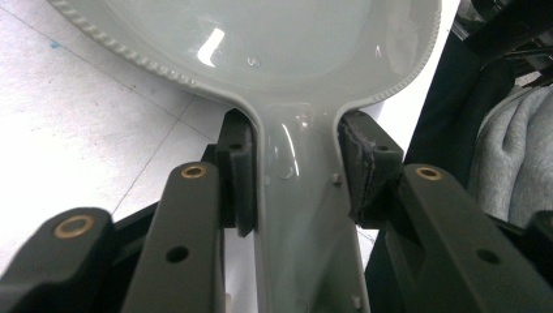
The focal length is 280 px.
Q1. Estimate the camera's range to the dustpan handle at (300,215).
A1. Maybe 8.8 cm.

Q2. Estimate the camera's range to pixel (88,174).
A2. Maybe 10.0 cm.

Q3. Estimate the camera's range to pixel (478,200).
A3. Maybe 25.5 cm.

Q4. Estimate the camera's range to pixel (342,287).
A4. Maybe 7.8 cm.

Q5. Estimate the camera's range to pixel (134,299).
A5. Maybe 4.5 cm.

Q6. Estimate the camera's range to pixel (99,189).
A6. Maybe 10.1 cm.

